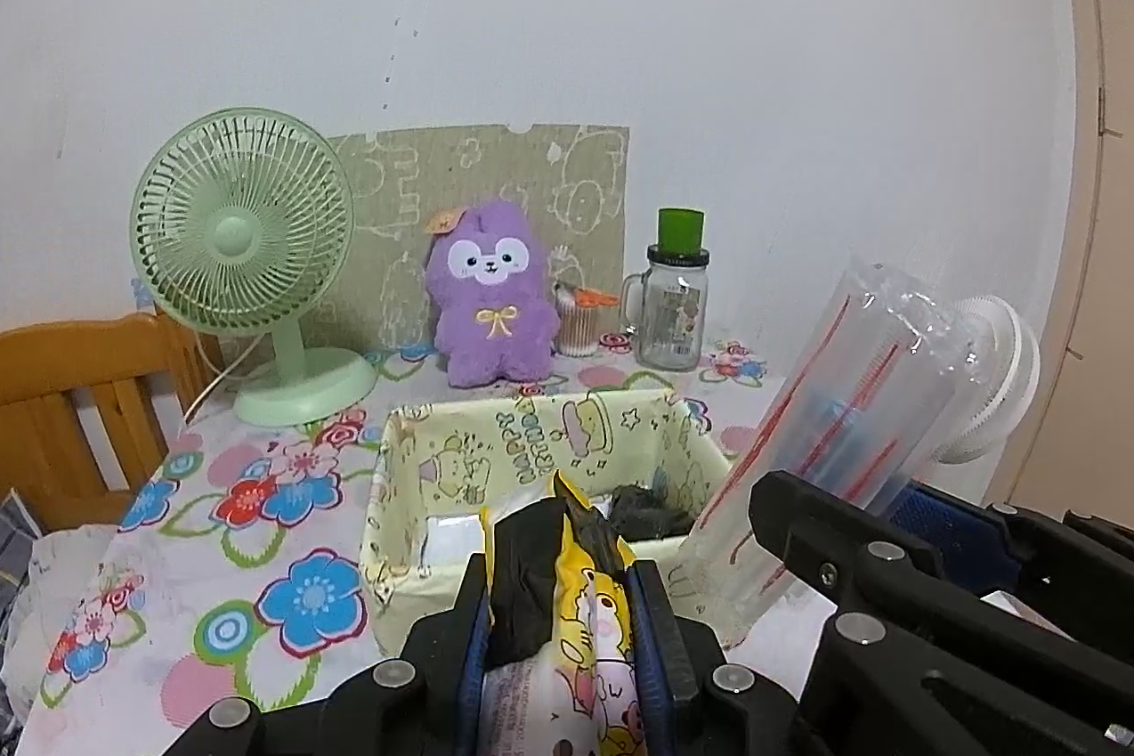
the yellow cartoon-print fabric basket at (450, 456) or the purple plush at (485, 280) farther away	the purple plush
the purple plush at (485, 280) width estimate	4.9 inches
